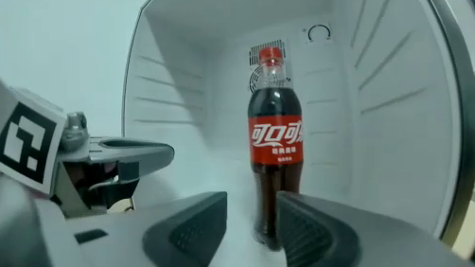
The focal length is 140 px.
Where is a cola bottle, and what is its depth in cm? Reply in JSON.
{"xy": [274, 107], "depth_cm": 14.2}
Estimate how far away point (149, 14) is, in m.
0.220
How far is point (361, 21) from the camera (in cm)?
12.8
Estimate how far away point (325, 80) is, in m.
0.250
